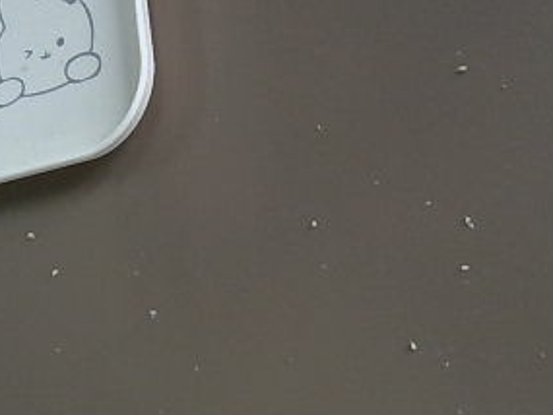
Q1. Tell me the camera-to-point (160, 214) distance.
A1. 34.7 cm

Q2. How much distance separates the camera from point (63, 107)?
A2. 37.0 cm

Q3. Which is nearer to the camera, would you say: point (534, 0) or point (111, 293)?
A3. point (534, 0)

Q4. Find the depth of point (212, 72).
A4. 34.3 cm

